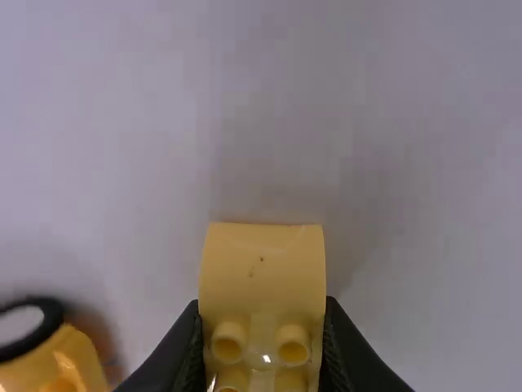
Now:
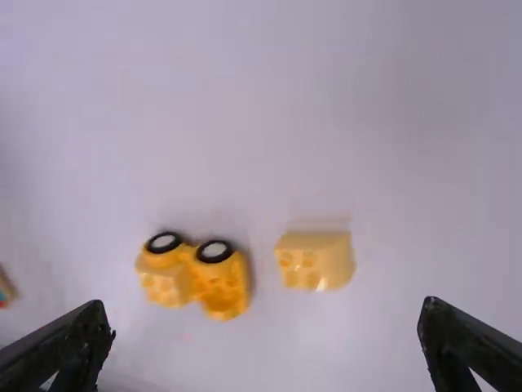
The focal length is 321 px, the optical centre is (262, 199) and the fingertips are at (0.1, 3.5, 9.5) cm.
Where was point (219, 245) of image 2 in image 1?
[30, 311]
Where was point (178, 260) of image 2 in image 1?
out of view
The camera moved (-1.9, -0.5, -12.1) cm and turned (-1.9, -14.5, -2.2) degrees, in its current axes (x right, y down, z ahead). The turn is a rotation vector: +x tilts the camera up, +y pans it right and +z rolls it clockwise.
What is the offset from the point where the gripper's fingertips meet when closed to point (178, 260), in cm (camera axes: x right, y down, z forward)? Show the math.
Same point in image 1: out of view, so can't triangulate
Depth by eye ≈ 25.0 cm
Right of the camera = (x - centre x) · depth / focal length = (178 - 262) · 25.0 / 321 = -6.5 cm
Down from the camera = (y - centre y) · depth / focal length = (260 - 199) · 25.0 / 321 = 4.8 cm
Offset = (right, down, depth) - fingertips = (-6.5, 4.8, 25.0) - (0.1, 3.5, 9.5) = (-6.6, 1.3, 15.5) cm
Between the fingers? no
